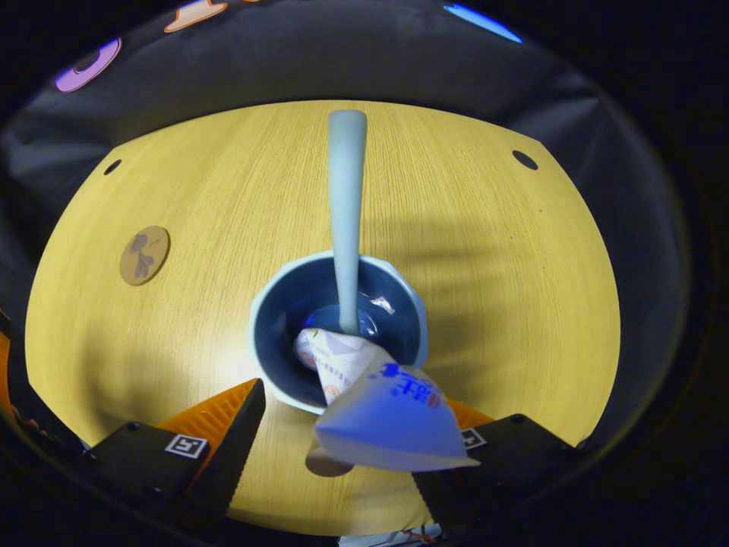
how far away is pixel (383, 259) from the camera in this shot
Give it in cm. 23 cm
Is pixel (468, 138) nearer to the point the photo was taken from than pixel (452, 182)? no
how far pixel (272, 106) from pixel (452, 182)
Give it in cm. 38 cm
